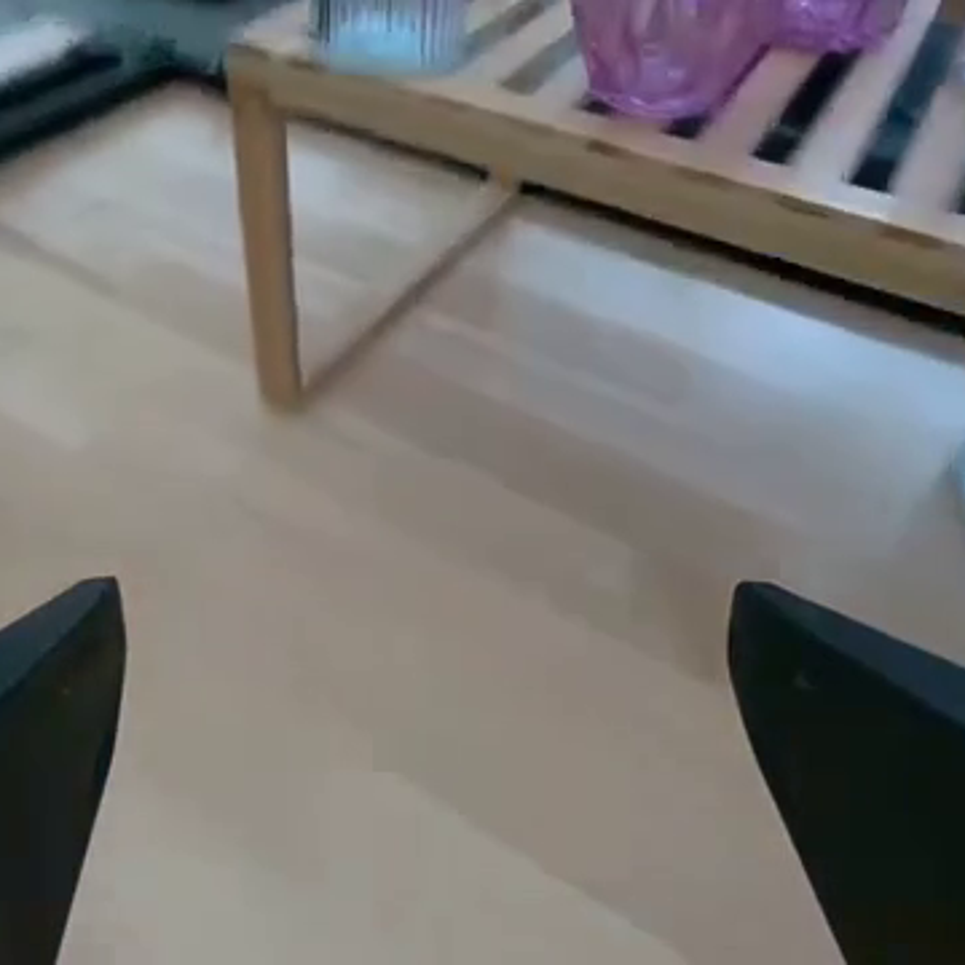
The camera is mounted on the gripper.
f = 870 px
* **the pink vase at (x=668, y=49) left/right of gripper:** Right.
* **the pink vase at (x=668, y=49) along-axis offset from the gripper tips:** 7.0 inches.
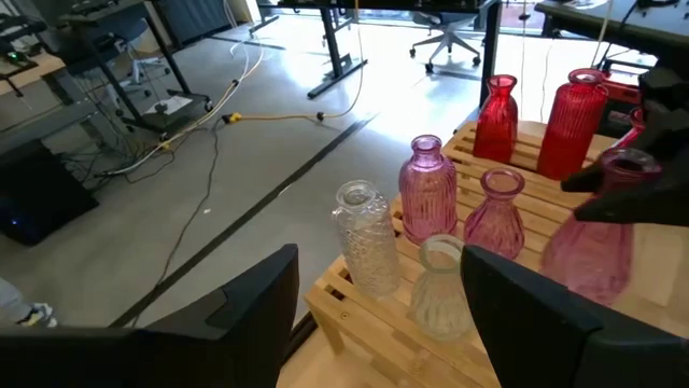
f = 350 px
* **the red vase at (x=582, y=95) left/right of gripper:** Right.
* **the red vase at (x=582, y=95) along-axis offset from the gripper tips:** 11.5 inches.
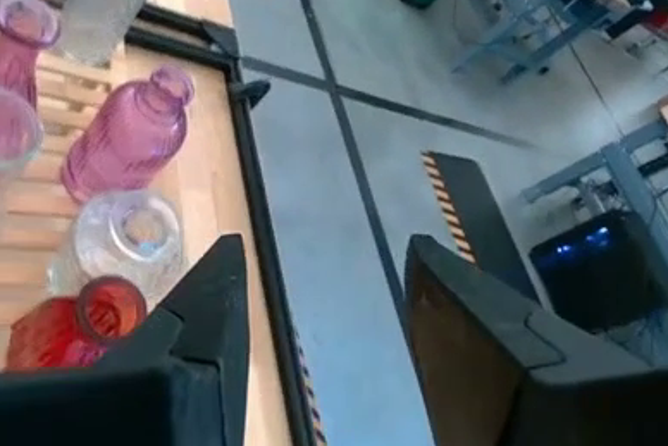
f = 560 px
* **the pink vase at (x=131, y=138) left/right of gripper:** Left.
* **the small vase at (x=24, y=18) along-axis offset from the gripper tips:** 8.3 inches.
